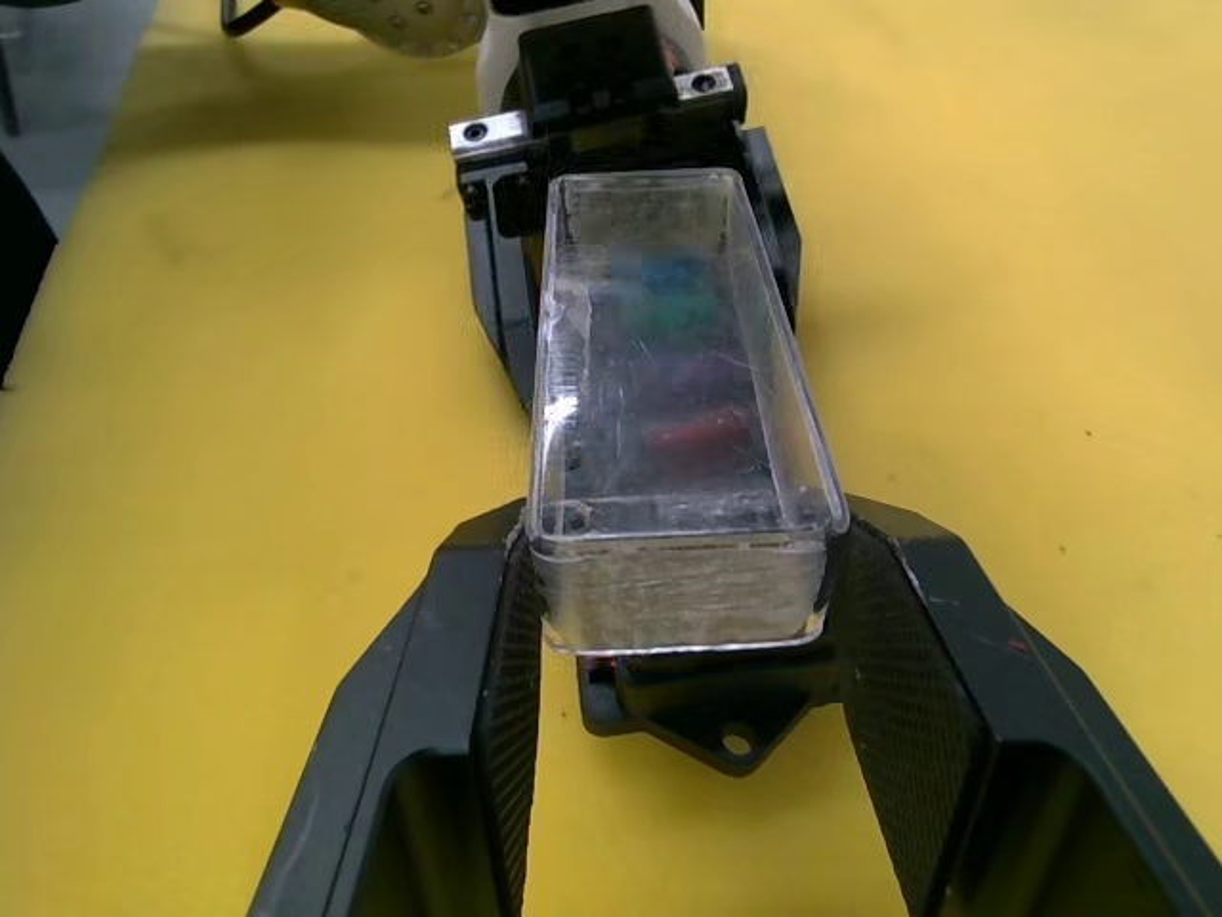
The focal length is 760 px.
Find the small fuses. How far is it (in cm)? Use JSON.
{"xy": [669, 363], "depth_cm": 10.9}
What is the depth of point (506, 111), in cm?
19.7
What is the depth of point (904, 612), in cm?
7.2
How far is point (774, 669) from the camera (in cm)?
11.0
